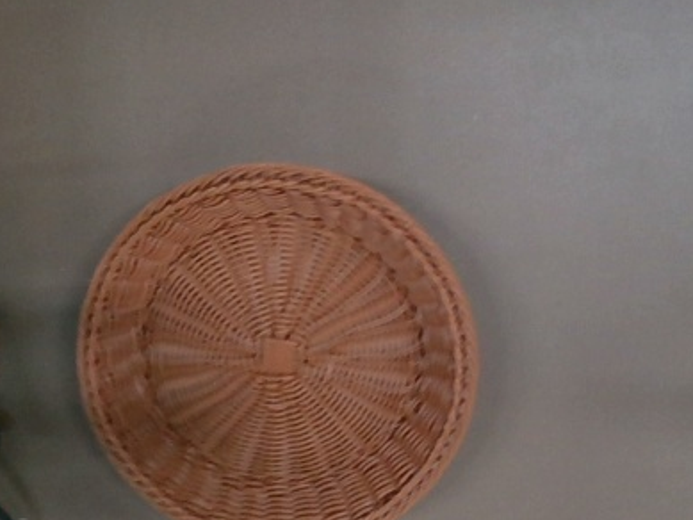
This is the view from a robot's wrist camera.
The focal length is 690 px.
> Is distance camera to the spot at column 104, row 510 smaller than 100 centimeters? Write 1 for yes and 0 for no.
1
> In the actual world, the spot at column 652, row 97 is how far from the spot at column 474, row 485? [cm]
33.3 centimeters
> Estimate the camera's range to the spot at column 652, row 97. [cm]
52.5 centimeters
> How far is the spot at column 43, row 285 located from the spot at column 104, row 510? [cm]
20.1 centimeters
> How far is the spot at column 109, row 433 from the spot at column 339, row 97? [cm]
30.8 centimeters
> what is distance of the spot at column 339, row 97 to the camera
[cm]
53.1 centimeters
